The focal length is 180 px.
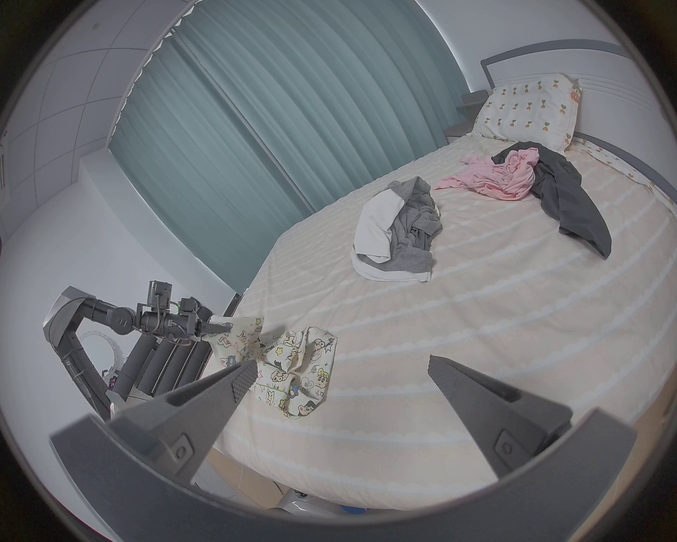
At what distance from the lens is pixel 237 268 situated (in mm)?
2121

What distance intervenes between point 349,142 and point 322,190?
45.2cm

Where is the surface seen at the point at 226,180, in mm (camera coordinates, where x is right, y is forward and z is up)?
(-1062, 1456, 865)

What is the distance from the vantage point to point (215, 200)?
5.191 ft

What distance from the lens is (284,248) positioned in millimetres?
1223

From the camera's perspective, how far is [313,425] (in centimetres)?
28.5

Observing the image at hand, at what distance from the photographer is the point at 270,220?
5.602 ft

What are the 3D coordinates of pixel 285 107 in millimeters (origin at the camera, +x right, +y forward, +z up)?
(-400, 1074, 1260)

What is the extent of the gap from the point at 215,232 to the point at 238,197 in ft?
1.799

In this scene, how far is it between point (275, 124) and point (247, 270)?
5.401 ft

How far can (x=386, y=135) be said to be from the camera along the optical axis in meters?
1.191

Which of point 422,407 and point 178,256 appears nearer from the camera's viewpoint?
point 422,407

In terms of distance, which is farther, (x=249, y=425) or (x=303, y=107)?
(x=303, y=107)

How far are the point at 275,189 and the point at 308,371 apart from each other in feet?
5.132

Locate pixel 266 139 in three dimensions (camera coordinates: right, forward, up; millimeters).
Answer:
(-587, 1232, 1071)

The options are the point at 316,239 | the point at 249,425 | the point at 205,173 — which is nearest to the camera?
the point at 249,425

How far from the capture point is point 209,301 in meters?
2.018

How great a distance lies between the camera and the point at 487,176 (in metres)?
0.419

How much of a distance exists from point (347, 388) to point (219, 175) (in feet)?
6.421

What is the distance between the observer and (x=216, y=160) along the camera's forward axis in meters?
1.330

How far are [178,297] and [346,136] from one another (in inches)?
94.20

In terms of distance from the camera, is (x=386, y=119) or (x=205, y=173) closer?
(x=386, y=119)

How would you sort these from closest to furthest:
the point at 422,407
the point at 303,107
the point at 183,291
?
the point at 422,407 < the point at 303,107 < the point at 183,291
